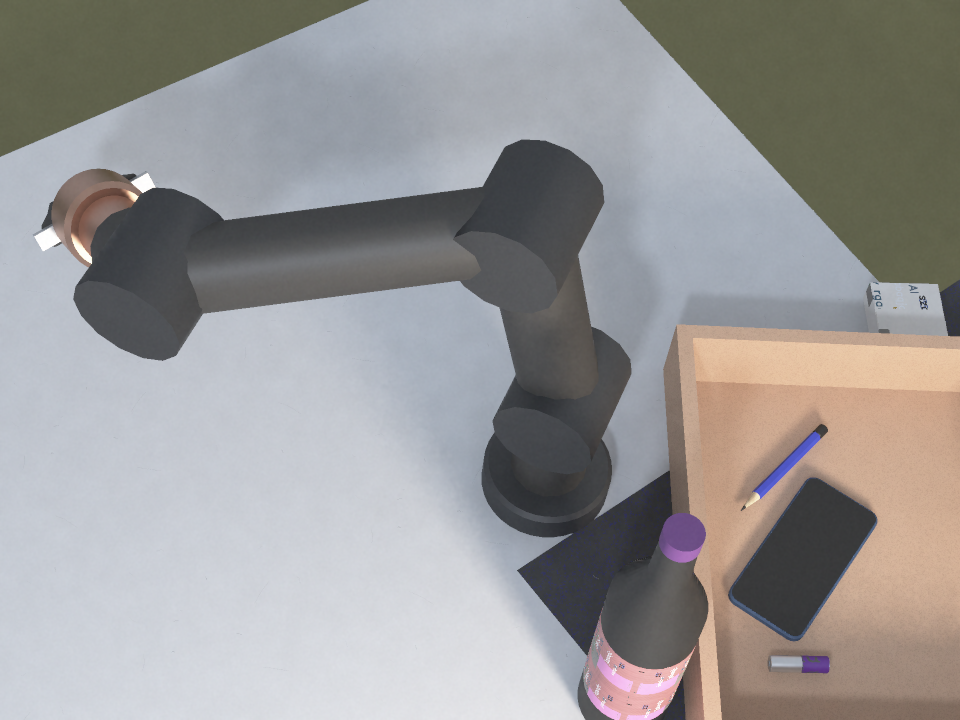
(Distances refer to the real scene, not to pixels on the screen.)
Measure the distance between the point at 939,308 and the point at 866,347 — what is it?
12.7 centimetres

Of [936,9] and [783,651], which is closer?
[783,651]

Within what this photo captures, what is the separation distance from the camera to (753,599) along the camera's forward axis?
151.1 centimetres

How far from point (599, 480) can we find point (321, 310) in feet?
1.045

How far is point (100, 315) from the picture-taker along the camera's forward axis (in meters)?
1.277

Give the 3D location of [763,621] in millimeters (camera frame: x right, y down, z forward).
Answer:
(243, 224, 1503)

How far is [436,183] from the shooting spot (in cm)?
174.6

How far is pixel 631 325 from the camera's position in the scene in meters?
1.671

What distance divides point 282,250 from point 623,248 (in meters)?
0.542

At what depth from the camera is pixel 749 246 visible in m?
1.733

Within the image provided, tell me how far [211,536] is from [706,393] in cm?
47.2

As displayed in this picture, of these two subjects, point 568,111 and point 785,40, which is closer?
point 568,111

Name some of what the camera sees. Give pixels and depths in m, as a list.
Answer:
- battery [798, 664]: 1.475 m
- bottle [647, 629]: 1.280 m

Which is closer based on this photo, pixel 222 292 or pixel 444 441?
pixel 222 292

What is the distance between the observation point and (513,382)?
1431mm

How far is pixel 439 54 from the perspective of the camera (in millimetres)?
1840

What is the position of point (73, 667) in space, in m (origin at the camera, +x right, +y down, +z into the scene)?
(-0.334, 0.253, 1.445)

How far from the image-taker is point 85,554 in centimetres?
150.1
